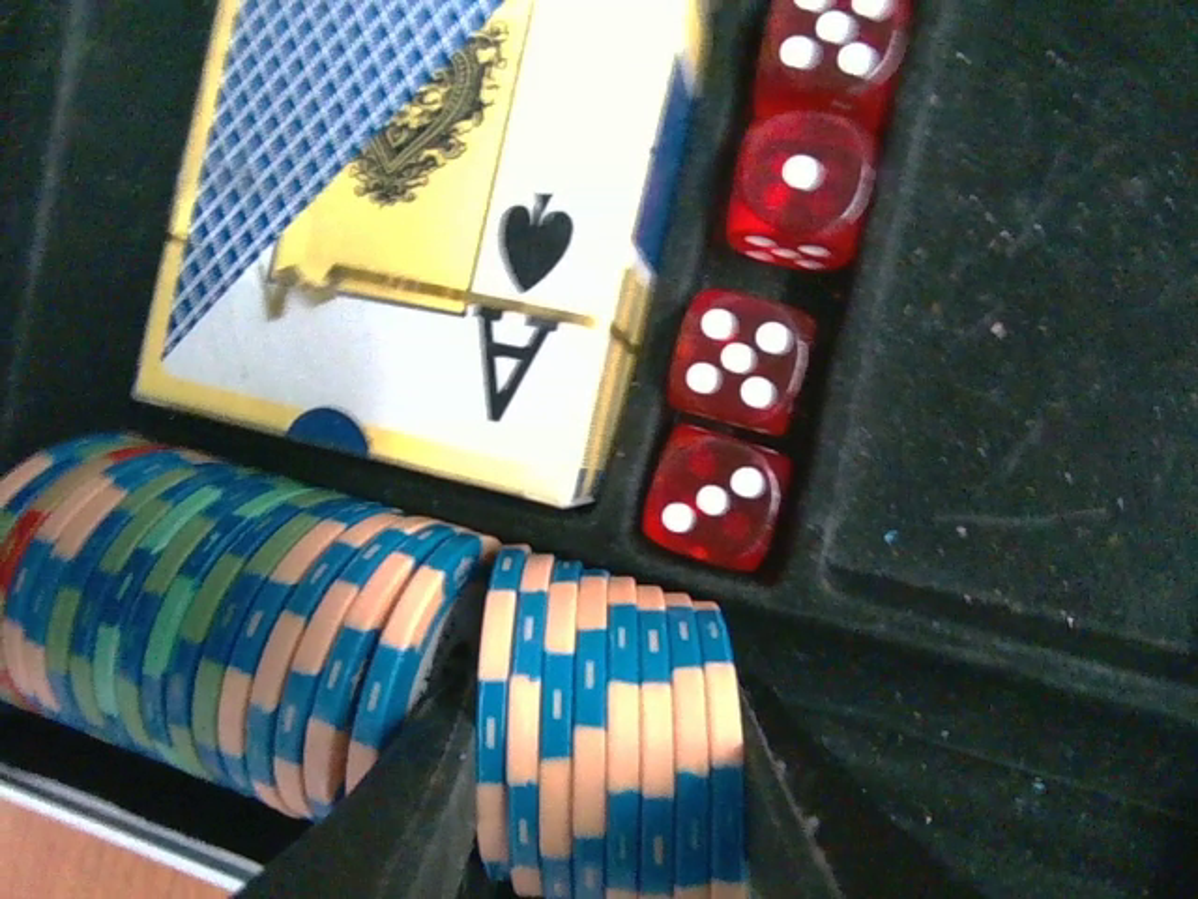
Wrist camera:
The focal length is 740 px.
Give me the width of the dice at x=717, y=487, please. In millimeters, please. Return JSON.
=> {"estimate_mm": 16}
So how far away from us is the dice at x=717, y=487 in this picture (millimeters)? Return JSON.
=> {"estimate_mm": 92}
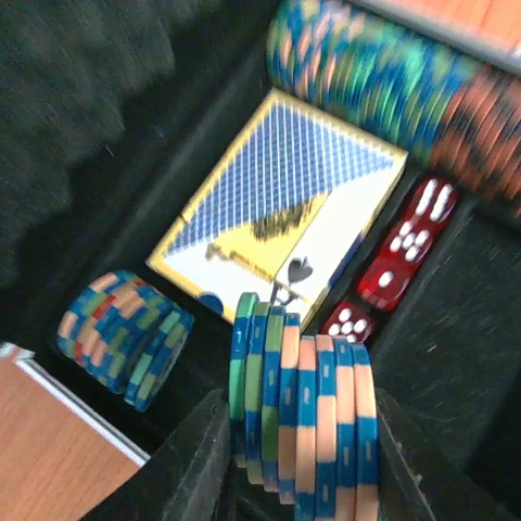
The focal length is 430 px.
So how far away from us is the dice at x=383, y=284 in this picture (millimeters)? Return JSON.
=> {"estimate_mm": 166}
